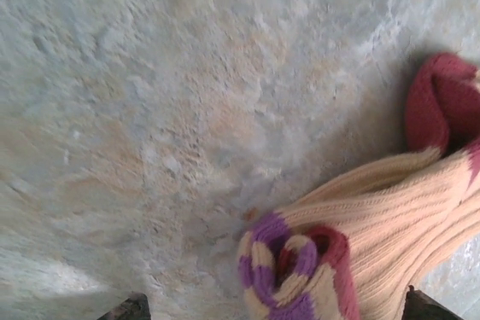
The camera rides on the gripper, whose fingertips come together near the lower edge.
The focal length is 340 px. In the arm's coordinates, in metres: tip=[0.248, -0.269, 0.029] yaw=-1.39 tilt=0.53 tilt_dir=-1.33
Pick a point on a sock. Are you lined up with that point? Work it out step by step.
Sock: pixel (405, 209)
Where the gripper would land: (277, 311)
Gap right in the picture ≈ 0.048 m
Gap up in the picture ≈ 0.020 m
Picture right, in the arm's axes = (cos(yaw), sin(yaw)) = (cos(-1.39), sin(-1.39)) = (0.180, -0.984)
Picture up, in the arm's axes = (-sin(yaw), cos(yaw)) = (0.984, 0.180)
Move = gap right * picture right + gap up * picture up = 0.048 * (0.180, -0.984) + 0.020 * (0.984, 0.180) = (0.028, -0.044) m
New position = tip + move = (0.248, -0.269) + (0.028, -0.044) = (0.276, -0.313) m
Distance to move = sqrt(0.028^2 + (-0.044)^2) = 0.052 m
Lined up (within 0.02 m)? 0.052 >= 0.02, so no
